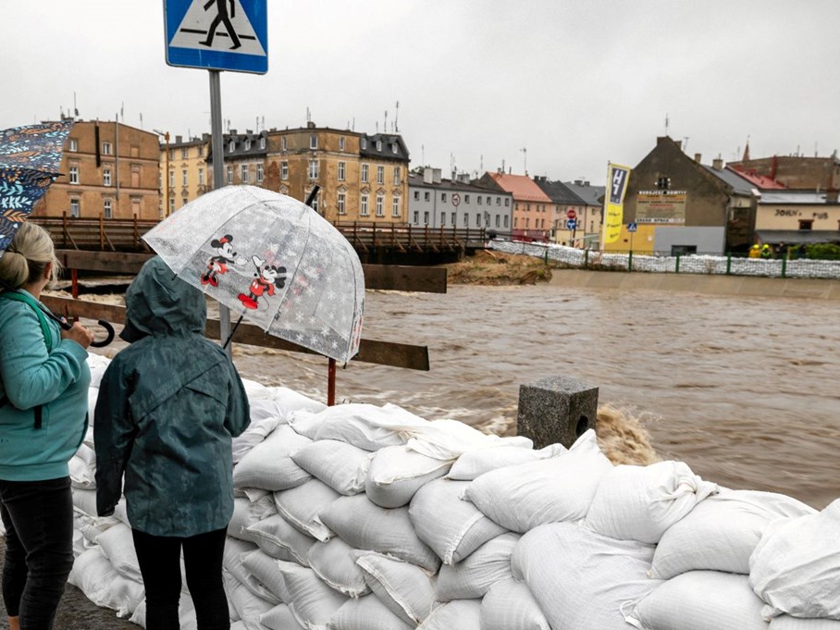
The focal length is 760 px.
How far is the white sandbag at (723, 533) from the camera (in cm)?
165.2
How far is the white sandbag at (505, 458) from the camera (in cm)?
219.5
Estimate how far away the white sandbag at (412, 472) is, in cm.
223.0
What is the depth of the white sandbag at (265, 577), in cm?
264.5
